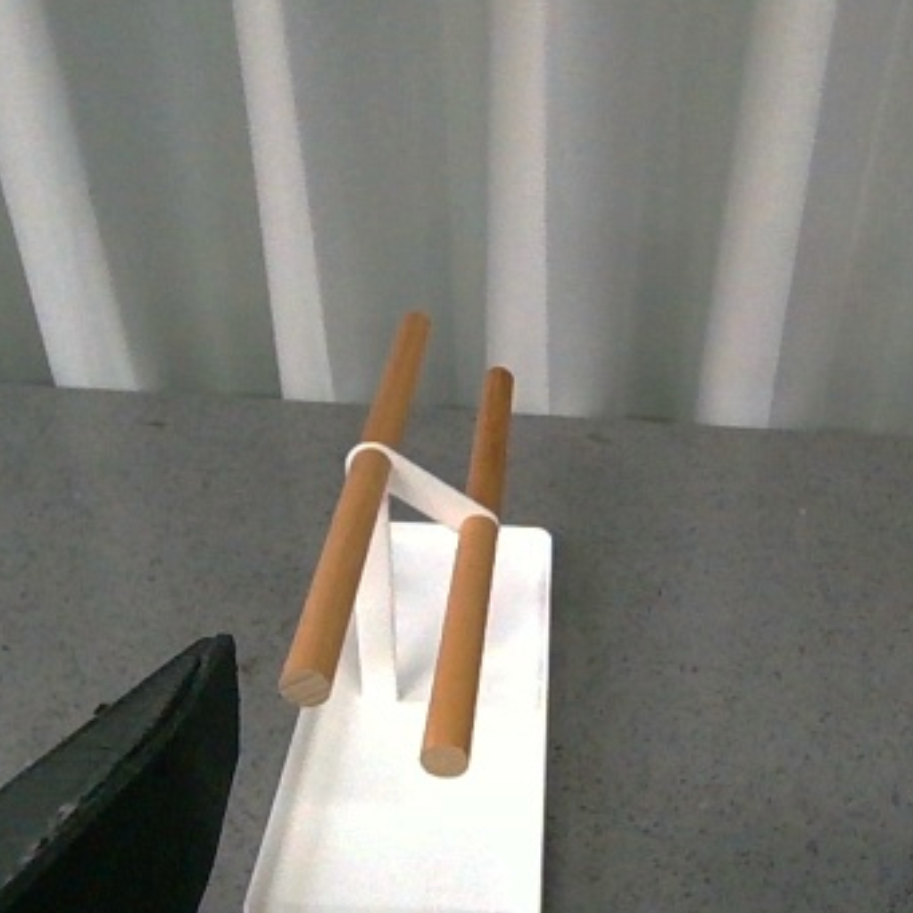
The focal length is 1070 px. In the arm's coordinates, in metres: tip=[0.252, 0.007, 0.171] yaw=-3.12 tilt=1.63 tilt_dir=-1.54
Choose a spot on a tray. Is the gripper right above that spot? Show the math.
Tray: pixel (397, 874)
Going straight down, the gripper lands: below the picture
Gap right in the picture ~ -0.067 m
Gap up in the picture ~ 0.211 m
Picture right, in the arm's axes = (cos(yaw), sin(yaw)) = (cos(-3.12), sin(-3.12)) = (-1.000, -0.022)
Picture up, in the arm's axes = (-sin(yaw), cos(yaw)) = (0.022, -1.000)
Move = gap right * picture right + gap up * picture up = -0.067 * (-1.000, -0.022) + 0.211 * (0.022, -1.000) = (0.072, -0.210) m
Goal = tip + move = (0.252, 0.007) + (0.072, -0.210) = (0.324, -0.203) m
Distance to move = sqrt(0.072**2 + (-0.210)**2) = 0.222 m
Lined up (within 0.02 m)? 0.222 >= 0.02, so no
